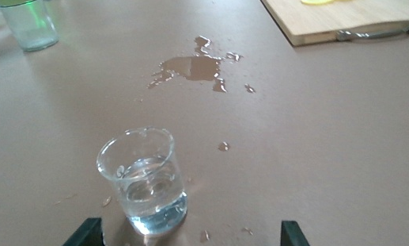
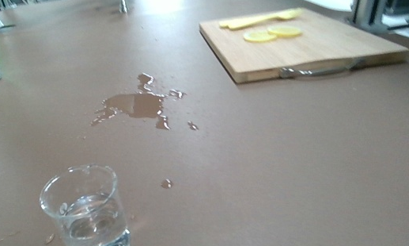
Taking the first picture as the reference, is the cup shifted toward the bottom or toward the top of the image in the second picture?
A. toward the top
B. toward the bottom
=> B. toward the bottom
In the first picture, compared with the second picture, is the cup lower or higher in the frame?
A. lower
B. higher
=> B. higher
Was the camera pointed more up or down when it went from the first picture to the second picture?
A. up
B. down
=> A. up
